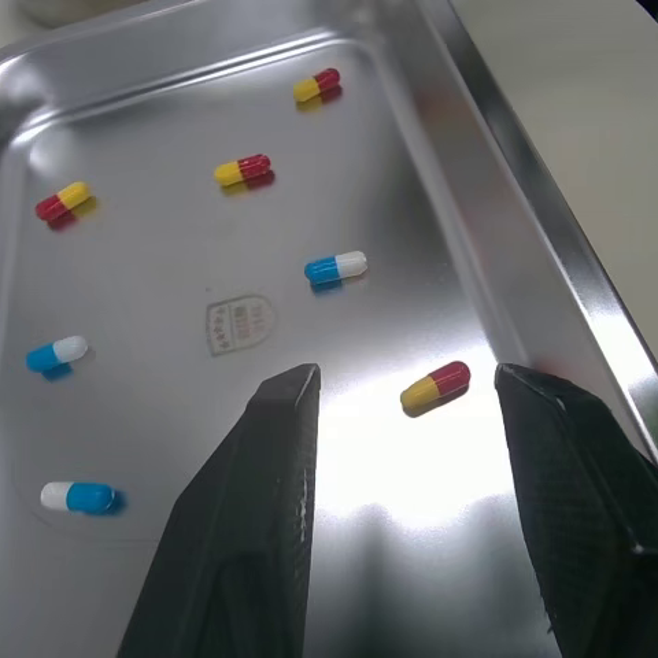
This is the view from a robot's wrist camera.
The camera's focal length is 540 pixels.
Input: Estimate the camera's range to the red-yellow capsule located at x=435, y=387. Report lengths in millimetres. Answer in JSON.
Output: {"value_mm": 144}
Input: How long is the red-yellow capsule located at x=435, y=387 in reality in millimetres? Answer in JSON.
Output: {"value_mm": 20}
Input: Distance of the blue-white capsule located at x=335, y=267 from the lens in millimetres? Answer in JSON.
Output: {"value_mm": 168}
